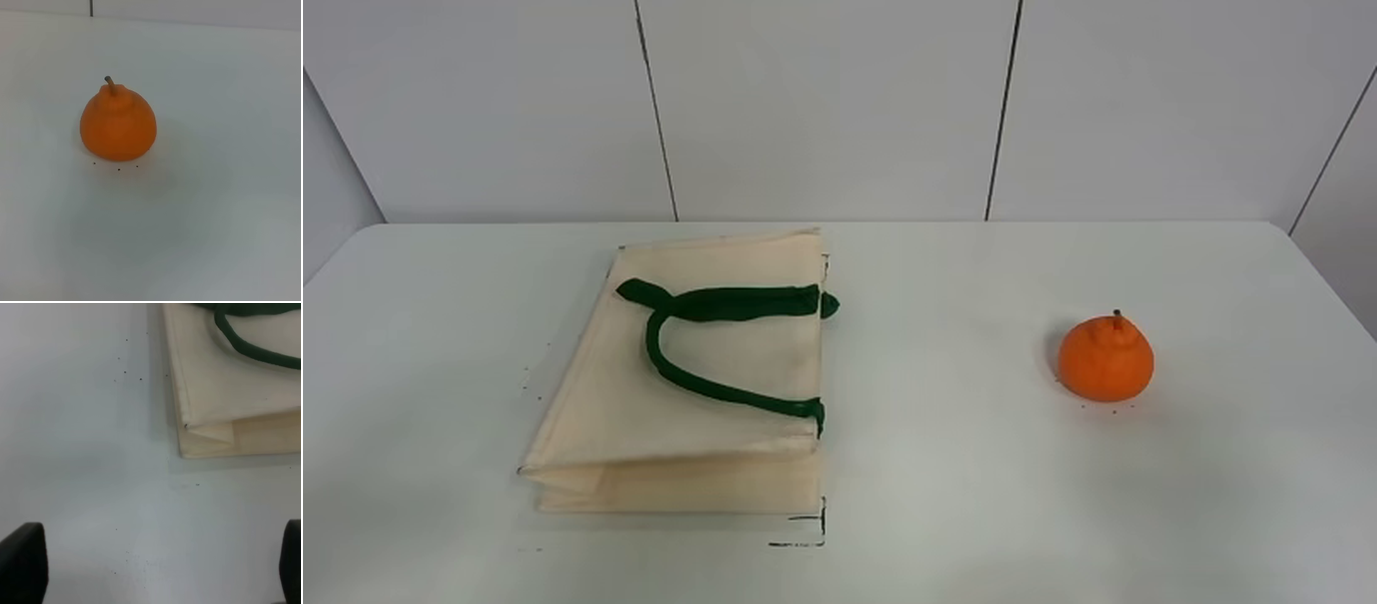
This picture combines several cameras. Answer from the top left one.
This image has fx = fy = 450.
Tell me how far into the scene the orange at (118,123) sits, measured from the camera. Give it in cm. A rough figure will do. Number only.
46
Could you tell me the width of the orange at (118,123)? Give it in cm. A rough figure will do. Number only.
8
